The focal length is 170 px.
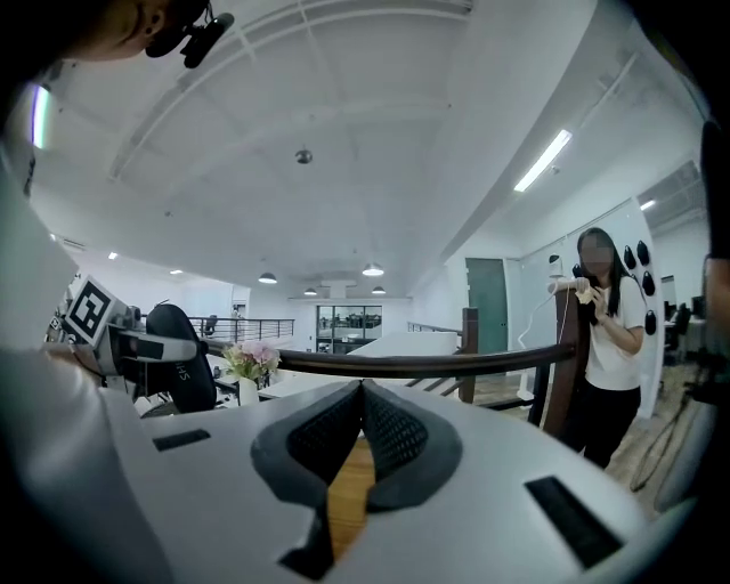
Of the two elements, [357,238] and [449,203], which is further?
[357,238]

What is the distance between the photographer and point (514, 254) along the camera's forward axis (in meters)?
2.685

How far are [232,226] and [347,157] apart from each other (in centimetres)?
325.4

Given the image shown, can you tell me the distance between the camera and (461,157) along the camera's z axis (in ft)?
4.362

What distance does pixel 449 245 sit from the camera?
7.047ft

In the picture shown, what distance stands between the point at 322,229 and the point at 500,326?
13.985 ft

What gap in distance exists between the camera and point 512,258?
9.022ft

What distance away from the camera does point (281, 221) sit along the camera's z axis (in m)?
3.501

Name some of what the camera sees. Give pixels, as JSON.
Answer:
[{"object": "case", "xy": [184, 371]}]

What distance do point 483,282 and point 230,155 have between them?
470.3cm

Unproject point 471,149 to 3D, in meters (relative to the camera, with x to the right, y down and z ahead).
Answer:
(0.966, -1.307, 1.125)

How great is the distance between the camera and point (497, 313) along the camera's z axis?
270.9cm

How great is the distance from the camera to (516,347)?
244.4 centimetres

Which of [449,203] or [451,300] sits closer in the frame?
[449,203]

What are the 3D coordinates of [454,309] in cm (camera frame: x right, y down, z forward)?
(156.7, 24.7, 278.5)

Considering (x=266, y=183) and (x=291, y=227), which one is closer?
(x=266, y=183)

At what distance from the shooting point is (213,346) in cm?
67.1

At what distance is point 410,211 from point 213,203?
13.321ft
